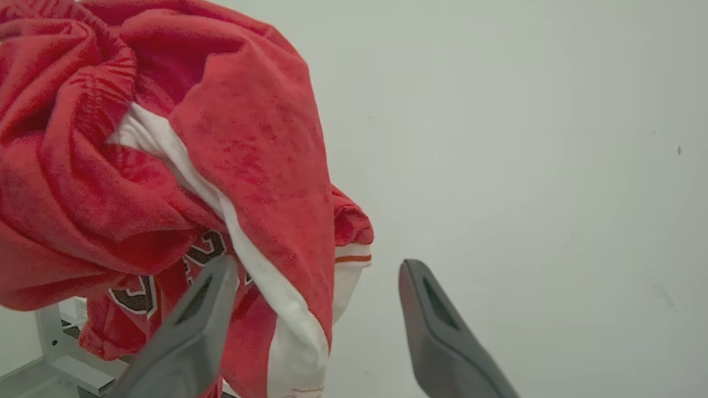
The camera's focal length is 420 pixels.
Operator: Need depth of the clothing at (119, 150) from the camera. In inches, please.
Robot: 5.3
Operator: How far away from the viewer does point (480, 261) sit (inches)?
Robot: 22.7
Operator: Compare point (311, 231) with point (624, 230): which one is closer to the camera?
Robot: point (311, 231)
